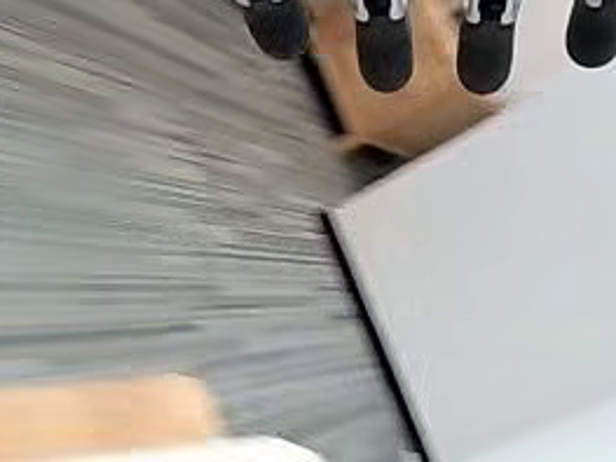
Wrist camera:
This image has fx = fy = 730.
**How far back from the lens is the point at (x=450, y=409), in inches? Number only.**
55.7

**distance from camera to the point at (x=153, y=263), in inches? Number only.**
44.1

**checking depth order, the point at (x=584, y=362) or the point at (x=153, y=275) nearer the camera?**
point at (x=153, y=275)

**Where along the depth axis is the point at (x=610, y=31), counting from the camera, in inches? Number only.**
5.2

**The point at (x=120, y=162) is how far from the camera, in inches? Number only.**
45.8

**Judge whether the point at (x=563, y=289) lies more than 35 inches away from the camera. True or false?**
True.

